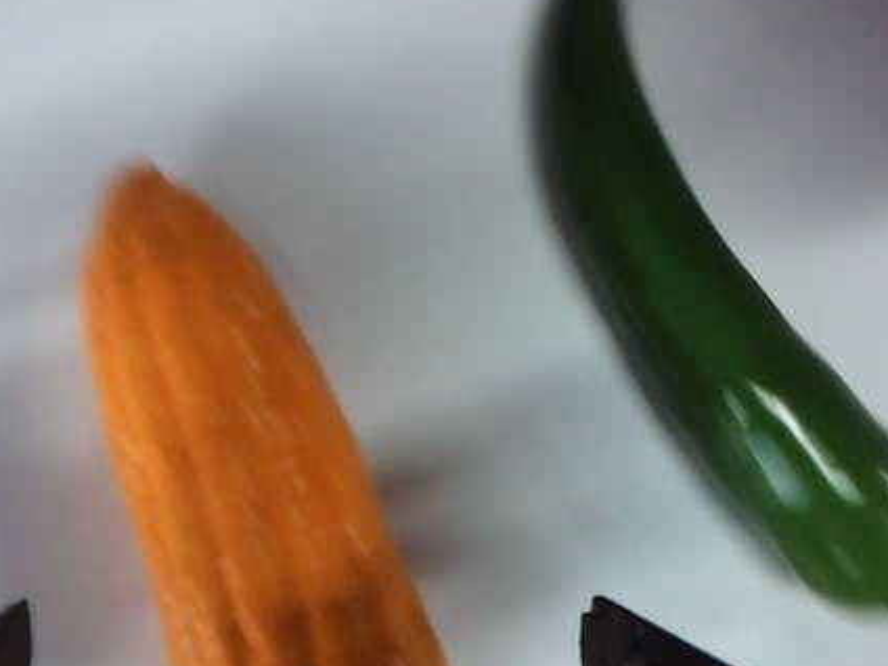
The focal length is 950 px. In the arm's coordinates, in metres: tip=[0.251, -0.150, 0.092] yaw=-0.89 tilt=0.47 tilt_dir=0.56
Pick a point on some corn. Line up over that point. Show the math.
Corn: pixel (264, 568)
Spot straight below the gripper: (301, 622)
Offset right in the image ≈ -0.006 m
Offset up in the image ≈ 0.009 m
Image right, in the arm's axes = (cos(yaw), sin(yaw)) = (cos(-0.89), sin(-0.89)) = (0.629, -0.777)
Image up, in the arm's axes = (-sin(yaw), cos(yaw)) = (0.777, 0.629)
Move = offset right × image right + offset up × image up = -0.006 × (0.629, -0.777) + 0.009 × (0.777, 0.629) = (0.003, 0.010) m
New position = tip + move = (0.251, -0.150) + (0.003, 0.010) = (0.254, -0.140) m
Distance to move = √(0.003² + 0.010²) = 0.010 m
Lined up before moving (within 0.02 m)? 0.010 < 0.02, so yes
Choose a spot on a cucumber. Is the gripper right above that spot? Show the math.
Cucumber: pixel (713, 334)
Spot straight below the gripper: (301, 622)
Offset right in the image ≈ 0.079 m
Offset up in the image ≈ 0.050 m
Image right, in the arm's axes = (cos(yaw), sin(yaw)) = (cos(-0.89), sin(-0.89)) = (0.629, -0.777)
Image up, in the arm's axes = (-sin(yaw), cos(yaw)) = (0.777, 0.629)
Move = offset right × image right + offset up × image up = 0.079 × (0.629, -0.777) + 0.050 × (0.777, 0.629) = (0.089, -0.030) m
New position = tip + move = (0.251, -0.150) + (0.089, -0.030) = (0.340, -0.180) m
Distance to move = √(0.089² + (-0.030)²) = 0.094 m
Lined up (within 0.02 m)? 0.094 ≥ 0.02, so no
